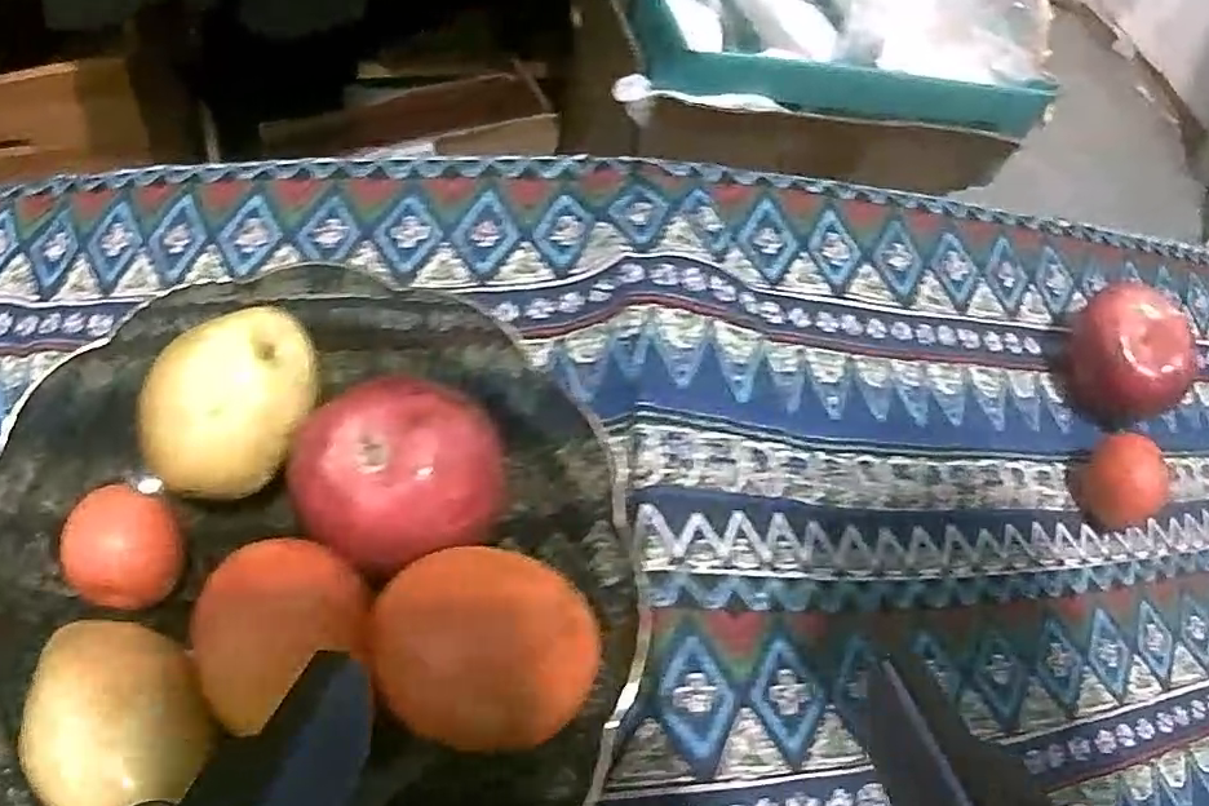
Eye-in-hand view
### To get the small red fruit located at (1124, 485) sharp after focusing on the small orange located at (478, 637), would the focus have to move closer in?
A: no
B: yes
A

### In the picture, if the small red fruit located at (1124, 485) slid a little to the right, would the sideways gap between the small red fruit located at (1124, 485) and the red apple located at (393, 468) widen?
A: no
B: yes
B

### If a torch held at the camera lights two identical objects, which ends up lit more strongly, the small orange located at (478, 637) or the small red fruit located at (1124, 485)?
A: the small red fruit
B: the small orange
B

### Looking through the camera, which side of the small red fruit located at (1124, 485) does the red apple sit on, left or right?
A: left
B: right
A

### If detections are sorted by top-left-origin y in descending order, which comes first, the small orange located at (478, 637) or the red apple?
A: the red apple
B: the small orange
B

